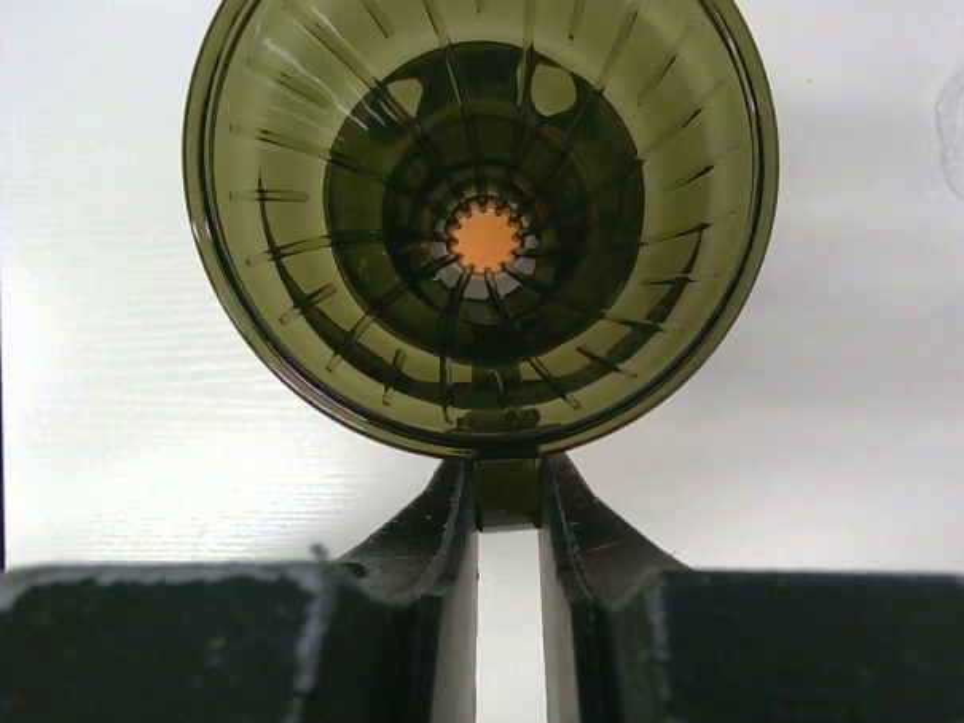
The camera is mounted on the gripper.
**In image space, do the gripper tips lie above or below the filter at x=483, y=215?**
below

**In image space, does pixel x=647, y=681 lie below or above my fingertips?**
below

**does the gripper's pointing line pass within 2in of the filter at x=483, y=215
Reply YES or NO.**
YES

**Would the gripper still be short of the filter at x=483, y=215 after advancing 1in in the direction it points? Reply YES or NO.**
YES

